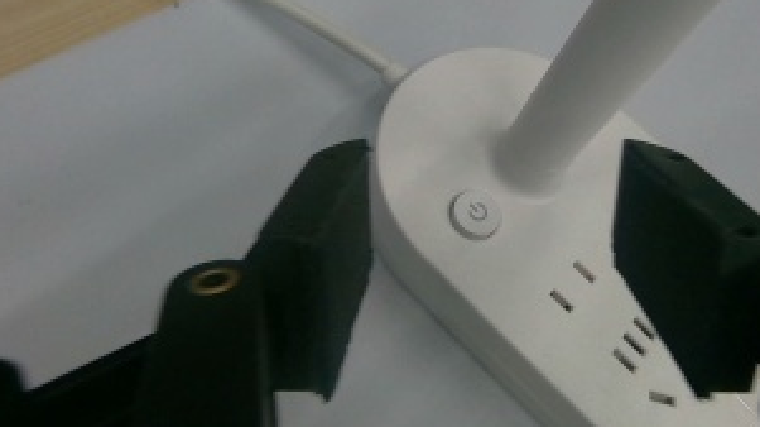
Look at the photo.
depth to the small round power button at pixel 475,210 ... 16.8 cm.
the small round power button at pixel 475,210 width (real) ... 1.6 cm.
